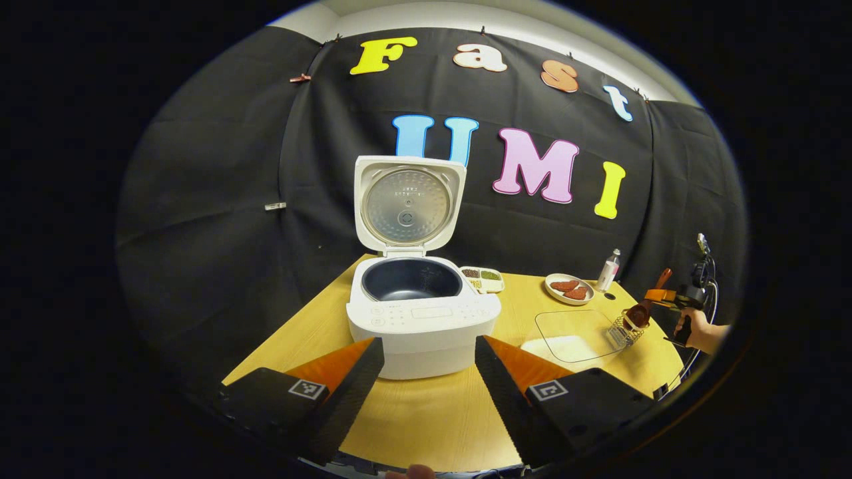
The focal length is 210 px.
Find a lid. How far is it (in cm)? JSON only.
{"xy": [409, 187], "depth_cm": 42.0}
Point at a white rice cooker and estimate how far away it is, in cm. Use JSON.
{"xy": [415, 307], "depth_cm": 27.8}
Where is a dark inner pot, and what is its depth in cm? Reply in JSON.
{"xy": [403, 278], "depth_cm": 51.6}
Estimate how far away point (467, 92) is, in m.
0.612
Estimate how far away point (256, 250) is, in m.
0.668
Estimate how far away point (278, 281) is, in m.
0.790
